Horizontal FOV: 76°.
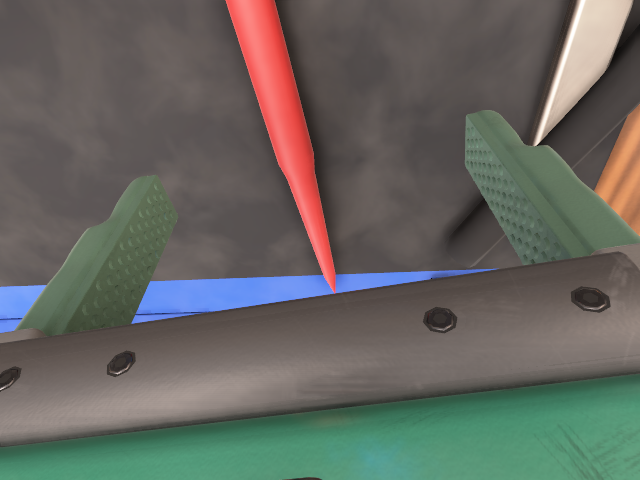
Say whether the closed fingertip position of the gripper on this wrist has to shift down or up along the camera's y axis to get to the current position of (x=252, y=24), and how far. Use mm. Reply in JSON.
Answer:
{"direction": "up", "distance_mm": 64}

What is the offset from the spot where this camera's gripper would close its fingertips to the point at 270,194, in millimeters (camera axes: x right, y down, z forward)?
(-26, -2, 97)

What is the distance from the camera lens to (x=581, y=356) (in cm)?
5.1

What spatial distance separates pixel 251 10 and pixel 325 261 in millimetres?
147

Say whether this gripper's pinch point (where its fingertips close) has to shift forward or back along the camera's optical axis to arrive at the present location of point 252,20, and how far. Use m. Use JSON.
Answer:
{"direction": "forward", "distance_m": 0.019}

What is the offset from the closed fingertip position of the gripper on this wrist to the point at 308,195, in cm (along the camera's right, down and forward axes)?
(-0.3, 0.1, 7.7)

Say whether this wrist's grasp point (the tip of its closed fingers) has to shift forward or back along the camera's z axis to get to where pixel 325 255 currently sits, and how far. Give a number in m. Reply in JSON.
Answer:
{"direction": "forward", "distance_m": 0.109}

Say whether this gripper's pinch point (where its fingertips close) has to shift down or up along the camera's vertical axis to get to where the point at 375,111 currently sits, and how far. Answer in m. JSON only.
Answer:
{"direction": "up", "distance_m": 0.042}

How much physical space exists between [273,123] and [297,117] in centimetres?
1.2

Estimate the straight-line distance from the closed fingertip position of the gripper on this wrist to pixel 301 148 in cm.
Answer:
6.2

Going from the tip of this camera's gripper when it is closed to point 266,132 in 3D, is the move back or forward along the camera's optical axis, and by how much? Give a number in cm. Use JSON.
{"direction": "forward", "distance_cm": 7.2}

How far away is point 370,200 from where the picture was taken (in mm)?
251

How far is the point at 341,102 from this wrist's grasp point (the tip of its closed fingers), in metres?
0.08

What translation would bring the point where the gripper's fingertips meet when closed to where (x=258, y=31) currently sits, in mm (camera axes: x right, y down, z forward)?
(-22, -62, 22)

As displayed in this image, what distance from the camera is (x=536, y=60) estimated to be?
0.20 m

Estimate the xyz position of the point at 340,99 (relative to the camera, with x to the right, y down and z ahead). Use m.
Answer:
(0.011, -0.072, 0.211)

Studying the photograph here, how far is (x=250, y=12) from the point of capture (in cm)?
16.8

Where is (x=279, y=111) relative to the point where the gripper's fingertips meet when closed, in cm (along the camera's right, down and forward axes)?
(-1.6, -3.5, 4.4)

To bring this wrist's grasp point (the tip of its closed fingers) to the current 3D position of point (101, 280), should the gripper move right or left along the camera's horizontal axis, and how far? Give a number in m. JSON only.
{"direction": "left", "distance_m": 0.055}
